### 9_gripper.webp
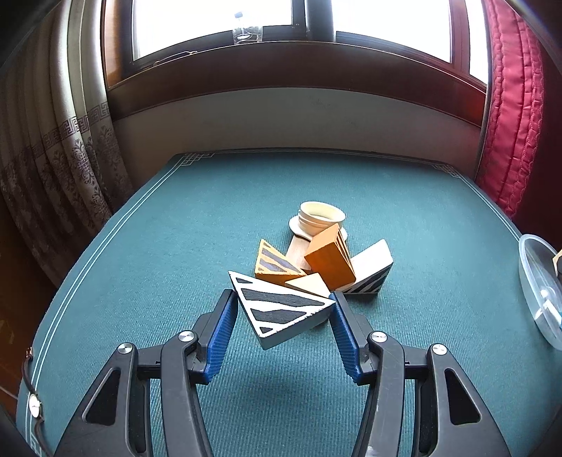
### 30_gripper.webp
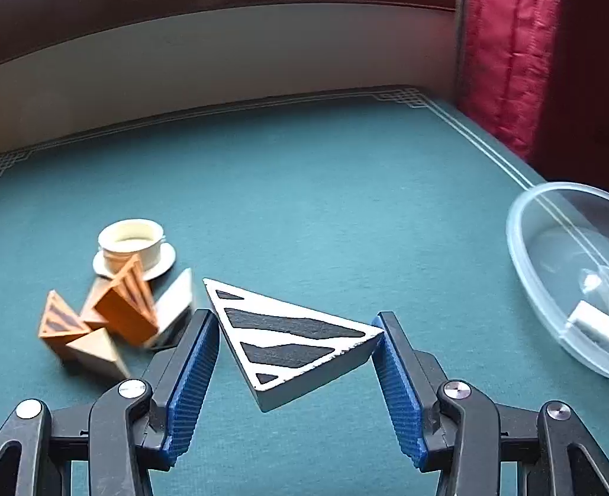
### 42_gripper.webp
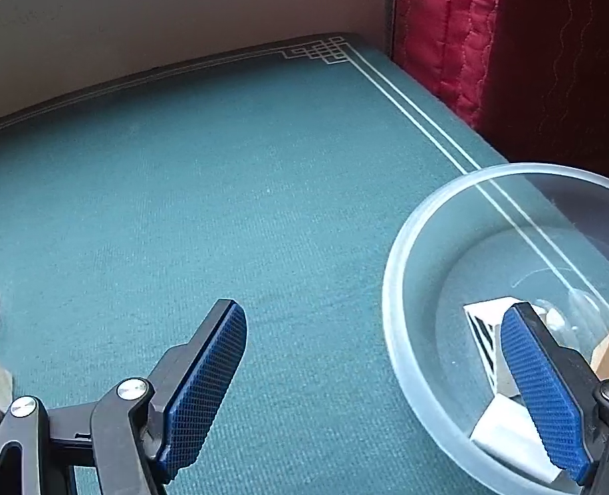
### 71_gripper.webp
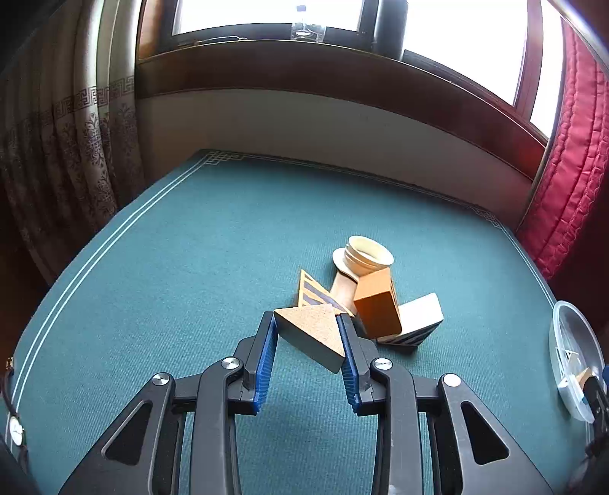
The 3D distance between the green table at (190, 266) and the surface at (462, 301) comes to 303 mm.
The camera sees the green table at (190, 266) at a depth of 215 mm.
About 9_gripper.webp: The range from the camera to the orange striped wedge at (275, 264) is 173 mm.
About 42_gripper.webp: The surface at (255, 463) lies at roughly 172 mm from the camera.
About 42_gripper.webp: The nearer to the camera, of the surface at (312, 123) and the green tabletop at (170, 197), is the green tabletop at (170, 197).
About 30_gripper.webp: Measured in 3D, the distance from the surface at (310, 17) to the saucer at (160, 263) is 409 mm.
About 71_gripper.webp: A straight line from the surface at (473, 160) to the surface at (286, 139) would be 436 mm long.
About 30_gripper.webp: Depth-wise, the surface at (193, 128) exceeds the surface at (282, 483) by 293 mm.
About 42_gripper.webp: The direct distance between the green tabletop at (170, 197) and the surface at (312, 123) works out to 141 mm.
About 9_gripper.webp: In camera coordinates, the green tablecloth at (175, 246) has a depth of 237 mm.
